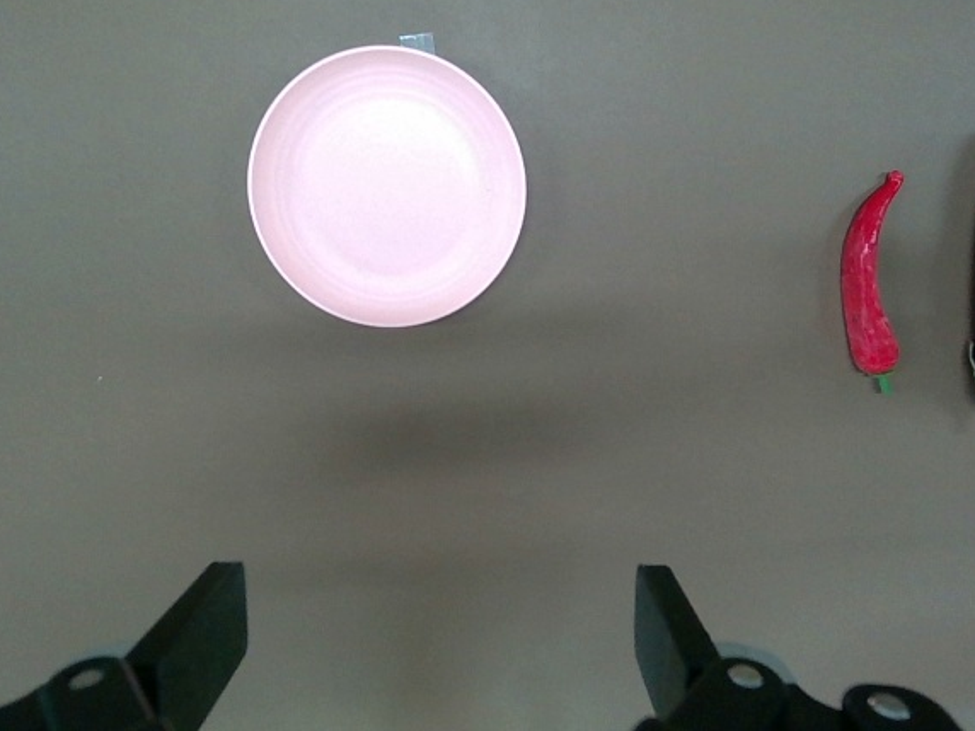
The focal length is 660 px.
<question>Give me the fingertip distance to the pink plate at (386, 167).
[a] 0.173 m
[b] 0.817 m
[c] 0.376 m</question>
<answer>c</answer>
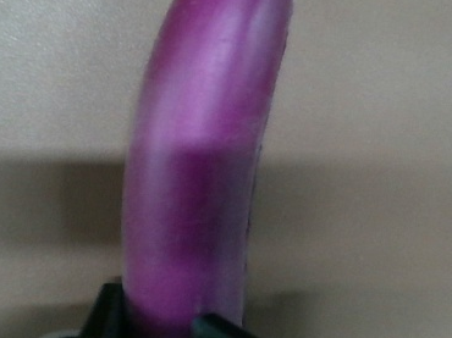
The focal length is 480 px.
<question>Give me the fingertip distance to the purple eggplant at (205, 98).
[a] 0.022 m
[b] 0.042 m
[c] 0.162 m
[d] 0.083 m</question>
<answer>d</answer>
